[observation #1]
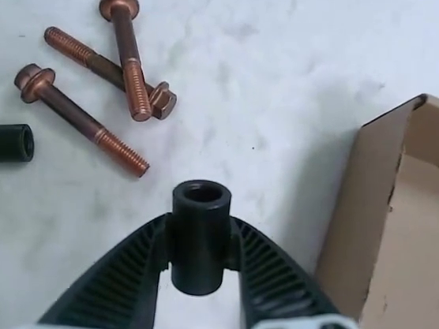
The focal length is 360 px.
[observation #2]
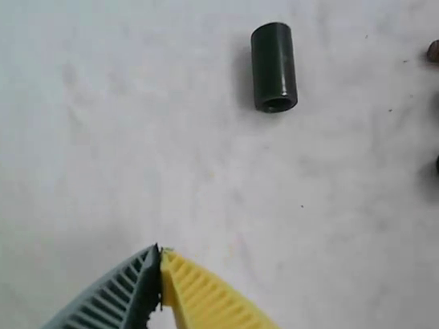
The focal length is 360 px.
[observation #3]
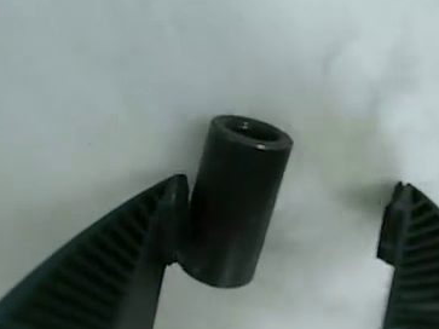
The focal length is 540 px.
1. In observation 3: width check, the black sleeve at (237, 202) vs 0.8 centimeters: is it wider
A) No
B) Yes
B
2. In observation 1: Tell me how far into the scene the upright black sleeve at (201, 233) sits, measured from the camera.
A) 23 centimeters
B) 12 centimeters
B
